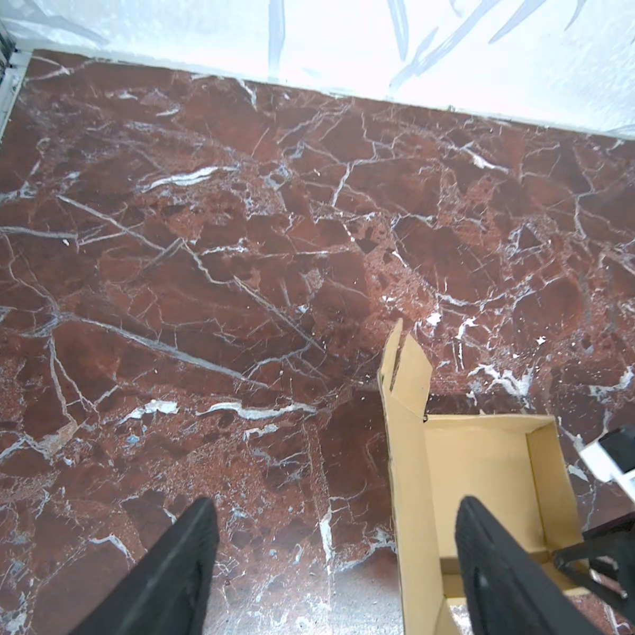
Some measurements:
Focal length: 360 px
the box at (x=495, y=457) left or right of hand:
right
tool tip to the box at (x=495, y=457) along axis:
9.5 inches
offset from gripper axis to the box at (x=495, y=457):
7.5 inches to the right / 9.4 inches down
